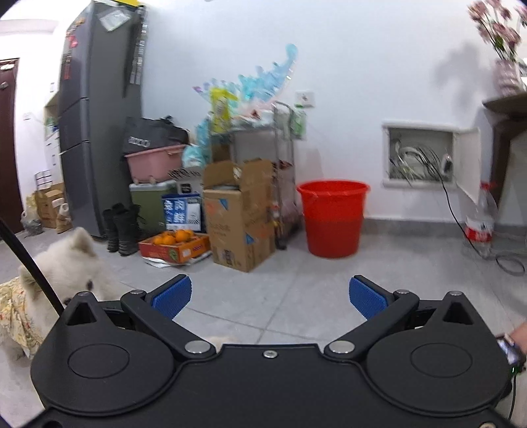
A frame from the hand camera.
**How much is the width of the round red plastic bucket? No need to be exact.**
About 25 centimeters.

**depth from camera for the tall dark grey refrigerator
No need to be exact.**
Its depth is about 118 centimeters.

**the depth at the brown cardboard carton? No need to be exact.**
Around 90 centimeters.

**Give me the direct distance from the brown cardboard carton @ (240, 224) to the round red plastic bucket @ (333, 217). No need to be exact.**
I'd say 36 centimeters.

